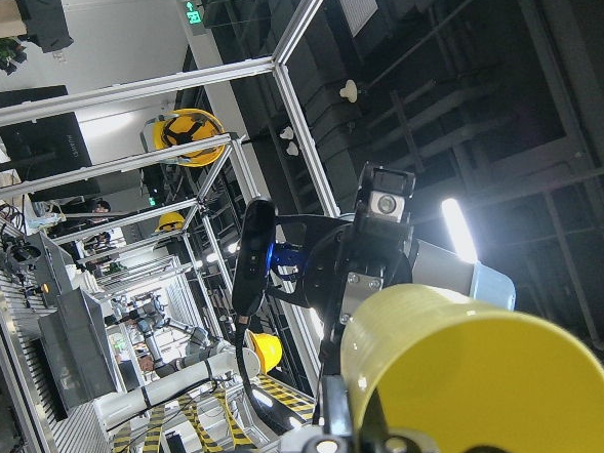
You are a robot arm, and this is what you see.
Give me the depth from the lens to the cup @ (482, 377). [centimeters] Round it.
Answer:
19
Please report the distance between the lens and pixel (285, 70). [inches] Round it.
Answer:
50
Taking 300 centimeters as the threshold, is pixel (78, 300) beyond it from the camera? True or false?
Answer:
False.
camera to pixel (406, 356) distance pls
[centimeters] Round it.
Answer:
20
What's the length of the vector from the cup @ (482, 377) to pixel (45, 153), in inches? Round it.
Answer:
87
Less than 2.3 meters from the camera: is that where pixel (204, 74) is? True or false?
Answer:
True.
